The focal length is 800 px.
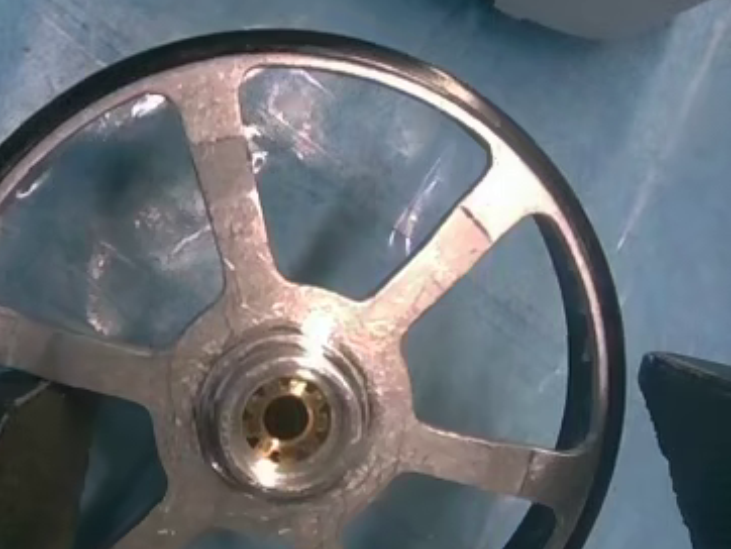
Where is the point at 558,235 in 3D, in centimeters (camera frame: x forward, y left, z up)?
(9.5, -2.2, 0.4)

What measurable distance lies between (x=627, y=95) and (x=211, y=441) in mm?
111

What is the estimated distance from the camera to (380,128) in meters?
0.13

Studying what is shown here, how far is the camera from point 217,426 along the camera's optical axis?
8.8 centimetres

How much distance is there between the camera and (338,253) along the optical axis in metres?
0.13

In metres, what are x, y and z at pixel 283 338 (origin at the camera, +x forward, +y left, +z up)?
(0.089, 0.009, -0.007)

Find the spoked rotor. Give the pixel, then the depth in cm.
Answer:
(283, 406), 9.0 cm

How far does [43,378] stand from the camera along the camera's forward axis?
0.281 ft

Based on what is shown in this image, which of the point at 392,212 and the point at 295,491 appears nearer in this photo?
the point at 295,491

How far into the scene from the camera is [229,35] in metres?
0.09

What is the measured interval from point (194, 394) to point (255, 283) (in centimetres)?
1.4

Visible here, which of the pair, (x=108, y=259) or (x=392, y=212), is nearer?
(x=108, y=259)

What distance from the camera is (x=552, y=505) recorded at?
9.6 centimetres

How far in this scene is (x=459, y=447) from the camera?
9.6cm

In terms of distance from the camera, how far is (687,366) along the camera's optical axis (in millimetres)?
97

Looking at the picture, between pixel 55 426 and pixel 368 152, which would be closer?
pixel 55 426

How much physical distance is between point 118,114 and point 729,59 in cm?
12.7

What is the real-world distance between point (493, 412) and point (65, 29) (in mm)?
92
